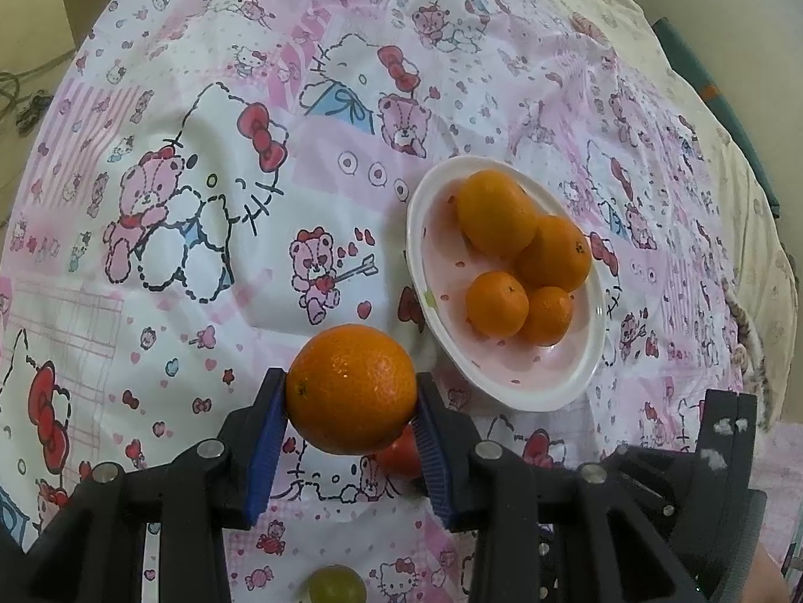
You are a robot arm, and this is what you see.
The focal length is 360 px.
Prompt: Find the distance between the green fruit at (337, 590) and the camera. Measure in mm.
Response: 138 mm.

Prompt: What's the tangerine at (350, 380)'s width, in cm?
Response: 3.9 cm.

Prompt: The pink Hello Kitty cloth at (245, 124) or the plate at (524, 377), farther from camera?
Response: The plate.

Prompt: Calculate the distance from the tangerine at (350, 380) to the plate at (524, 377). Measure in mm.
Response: 182 mm.

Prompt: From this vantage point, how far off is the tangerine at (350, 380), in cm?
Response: 9.9 cm.

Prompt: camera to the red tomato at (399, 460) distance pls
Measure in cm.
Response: 17.6 cm.

